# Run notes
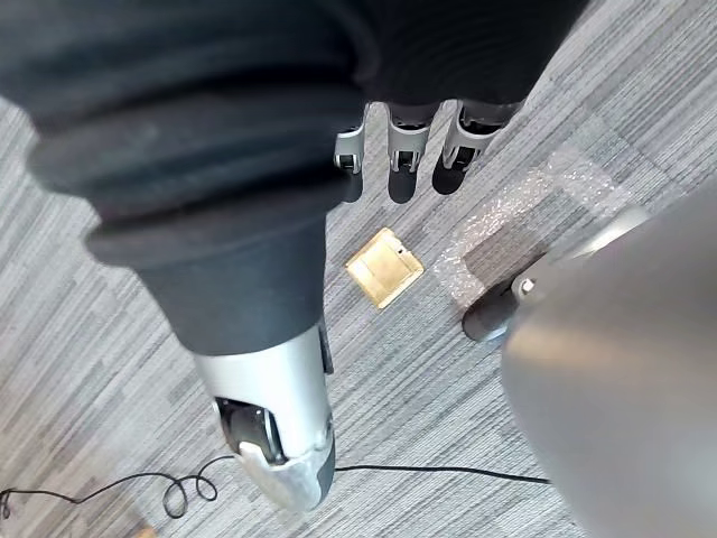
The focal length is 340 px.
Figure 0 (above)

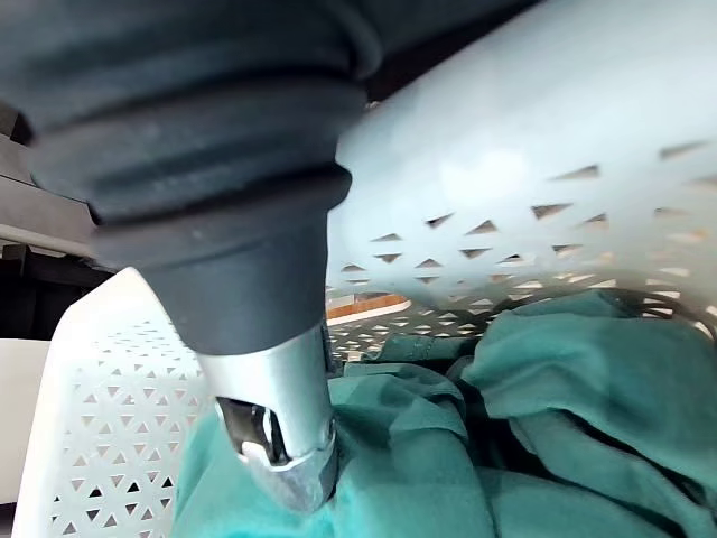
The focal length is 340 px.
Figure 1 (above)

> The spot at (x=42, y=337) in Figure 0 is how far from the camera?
921 mm
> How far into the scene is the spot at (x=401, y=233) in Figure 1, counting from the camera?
71 mm
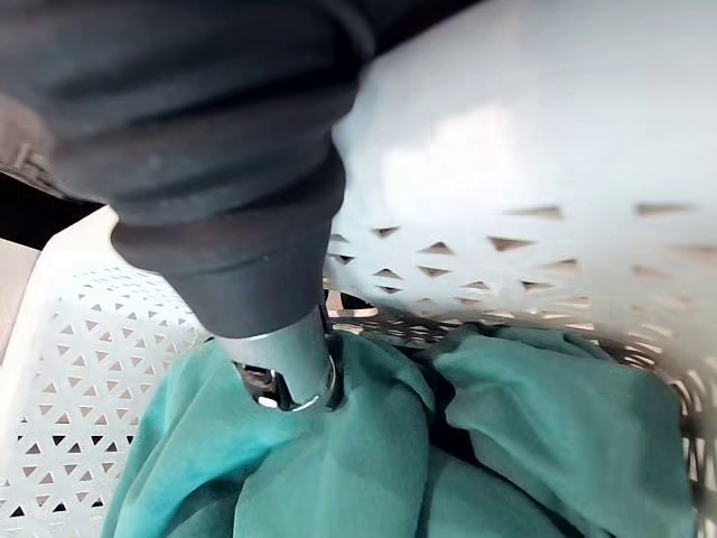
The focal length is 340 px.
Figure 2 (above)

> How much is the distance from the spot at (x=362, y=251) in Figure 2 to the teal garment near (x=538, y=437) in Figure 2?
61 mm
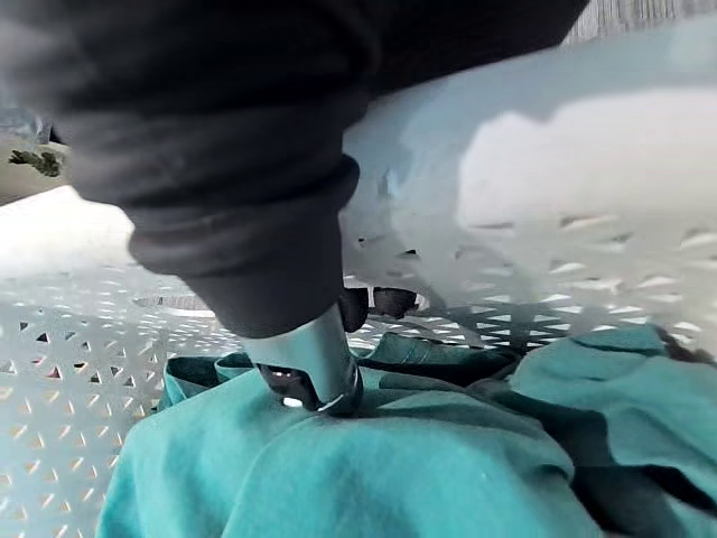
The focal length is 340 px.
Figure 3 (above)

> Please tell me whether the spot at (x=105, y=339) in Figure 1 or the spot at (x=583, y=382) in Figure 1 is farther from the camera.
the spot at (x=105, y=339) in Figure 1
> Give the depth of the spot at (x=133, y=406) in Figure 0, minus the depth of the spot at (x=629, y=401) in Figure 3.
699 mm
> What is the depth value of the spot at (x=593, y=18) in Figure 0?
509 mm
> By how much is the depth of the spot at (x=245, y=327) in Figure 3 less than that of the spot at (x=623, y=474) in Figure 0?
50 mm
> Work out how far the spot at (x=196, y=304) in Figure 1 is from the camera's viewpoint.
55 mm
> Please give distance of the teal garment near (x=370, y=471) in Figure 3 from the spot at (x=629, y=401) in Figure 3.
71 mm
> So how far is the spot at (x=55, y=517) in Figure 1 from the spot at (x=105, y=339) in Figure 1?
81 mm
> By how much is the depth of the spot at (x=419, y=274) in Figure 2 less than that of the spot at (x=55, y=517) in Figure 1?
66 mm
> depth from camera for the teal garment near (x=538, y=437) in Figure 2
80 mm
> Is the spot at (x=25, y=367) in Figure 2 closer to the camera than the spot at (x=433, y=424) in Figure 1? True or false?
false
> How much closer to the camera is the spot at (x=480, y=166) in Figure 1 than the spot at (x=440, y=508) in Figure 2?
26 mm
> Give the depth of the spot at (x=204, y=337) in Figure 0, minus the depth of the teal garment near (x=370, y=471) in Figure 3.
-25 mm
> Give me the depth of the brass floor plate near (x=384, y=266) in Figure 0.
614 mm
